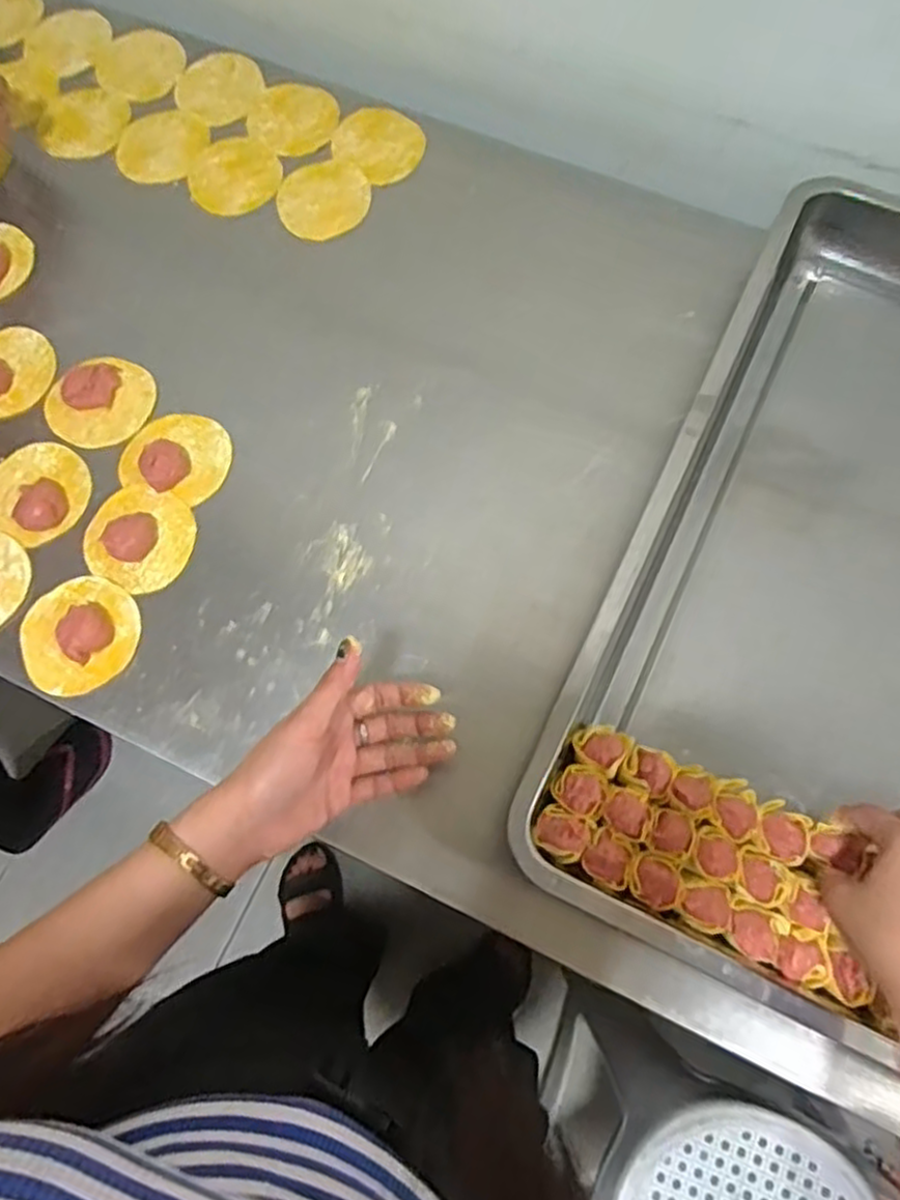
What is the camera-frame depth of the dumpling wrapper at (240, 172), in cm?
68.1
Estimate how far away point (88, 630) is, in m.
0.529
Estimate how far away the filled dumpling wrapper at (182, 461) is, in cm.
58.3
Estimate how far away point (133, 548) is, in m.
0.550
